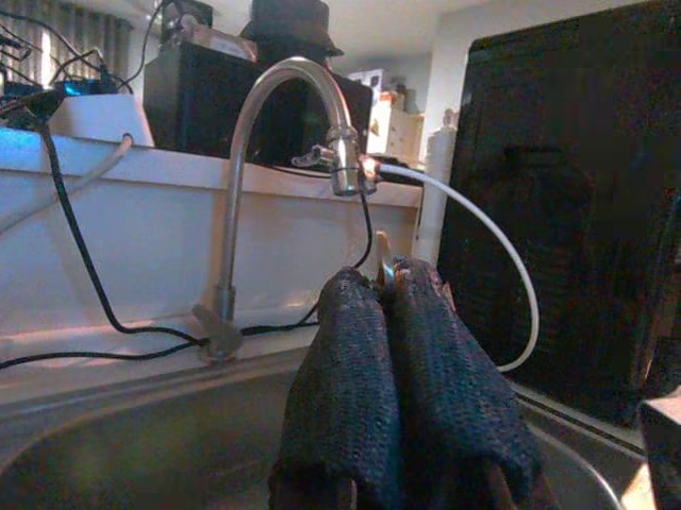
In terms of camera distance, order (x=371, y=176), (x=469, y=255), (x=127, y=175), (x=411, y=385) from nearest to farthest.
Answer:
(x=411, y=385)
(x=371, y=176)
(x=127, y=175)
(x=469, y=255)

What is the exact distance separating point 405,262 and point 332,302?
0.020m

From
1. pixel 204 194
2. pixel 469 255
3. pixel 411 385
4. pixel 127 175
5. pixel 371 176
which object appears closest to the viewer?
pixel 411 385

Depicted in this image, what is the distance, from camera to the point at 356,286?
0.281ft

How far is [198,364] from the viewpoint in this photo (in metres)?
0.497

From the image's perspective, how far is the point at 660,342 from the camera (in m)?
0.455

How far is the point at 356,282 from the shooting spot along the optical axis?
8.9 centimetres

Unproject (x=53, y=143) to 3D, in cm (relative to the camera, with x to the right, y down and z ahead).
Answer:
(-24.8, -9.7, 36.7)

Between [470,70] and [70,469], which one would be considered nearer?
[70,469]

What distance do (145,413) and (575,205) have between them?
0.507 metres

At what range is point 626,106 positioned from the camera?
435mm

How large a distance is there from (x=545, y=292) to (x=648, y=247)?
0.395 feet

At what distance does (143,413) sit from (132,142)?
0.262 meters

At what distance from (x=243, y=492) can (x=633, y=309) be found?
480 millimetres

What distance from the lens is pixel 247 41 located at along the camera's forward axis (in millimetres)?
611

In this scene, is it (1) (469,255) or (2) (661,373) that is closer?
(2) (661,373)

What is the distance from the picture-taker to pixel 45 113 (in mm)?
384

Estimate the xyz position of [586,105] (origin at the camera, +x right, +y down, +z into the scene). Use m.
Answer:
(0.265, -0.164, 0.463)

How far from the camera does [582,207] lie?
477 mm

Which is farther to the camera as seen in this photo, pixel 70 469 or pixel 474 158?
pixel 474 158

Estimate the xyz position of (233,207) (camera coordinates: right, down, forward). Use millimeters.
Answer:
(-120, -53, 474)

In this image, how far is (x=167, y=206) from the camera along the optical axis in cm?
48.2
